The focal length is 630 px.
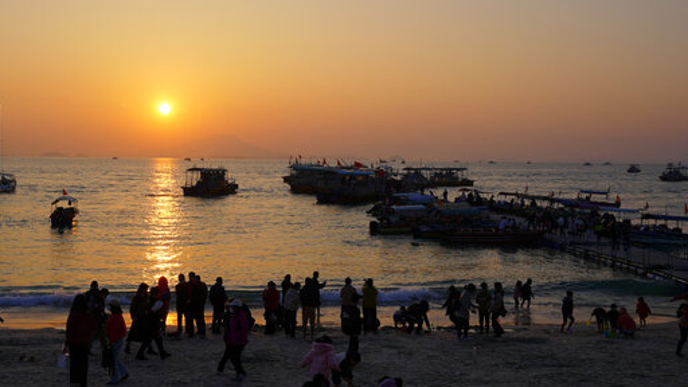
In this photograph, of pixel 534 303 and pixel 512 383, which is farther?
pixel 534 303

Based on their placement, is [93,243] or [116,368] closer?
[116,368]

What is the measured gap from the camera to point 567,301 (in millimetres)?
17395

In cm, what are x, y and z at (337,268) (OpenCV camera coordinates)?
(-35, 434, 3633)

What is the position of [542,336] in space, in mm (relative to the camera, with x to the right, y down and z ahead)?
(5174, 3741, 16300)

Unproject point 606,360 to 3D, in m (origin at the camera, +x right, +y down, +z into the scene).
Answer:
(5.67, 3.61, 13.46)

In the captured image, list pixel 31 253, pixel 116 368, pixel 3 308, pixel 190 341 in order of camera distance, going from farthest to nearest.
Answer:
pixel 31 253, pixel 3 308, pixel 190 341, pixel 116 368

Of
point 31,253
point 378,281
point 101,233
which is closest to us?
point 378,281

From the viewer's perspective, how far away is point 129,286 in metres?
29.8

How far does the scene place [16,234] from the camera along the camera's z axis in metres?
51.8

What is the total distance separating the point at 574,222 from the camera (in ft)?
147

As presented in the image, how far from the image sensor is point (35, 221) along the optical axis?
63.9 meters

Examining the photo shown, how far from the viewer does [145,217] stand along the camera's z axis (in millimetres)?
72473

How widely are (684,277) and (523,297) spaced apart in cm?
957

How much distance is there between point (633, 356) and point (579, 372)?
6.88 feet

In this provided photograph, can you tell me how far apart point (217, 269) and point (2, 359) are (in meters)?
22.3

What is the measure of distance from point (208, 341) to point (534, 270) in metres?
23.8

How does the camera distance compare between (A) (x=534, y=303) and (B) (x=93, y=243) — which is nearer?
(A) (x=534, y=303)

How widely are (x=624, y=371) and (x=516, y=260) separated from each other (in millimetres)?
26382

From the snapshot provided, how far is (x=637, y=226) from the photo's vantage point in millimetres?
46258

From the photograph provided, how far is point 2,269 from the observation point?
114ft

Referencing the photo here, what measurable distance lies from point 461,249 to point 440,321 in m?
23.9

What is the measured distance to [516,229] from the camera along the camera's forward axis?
1767 inches
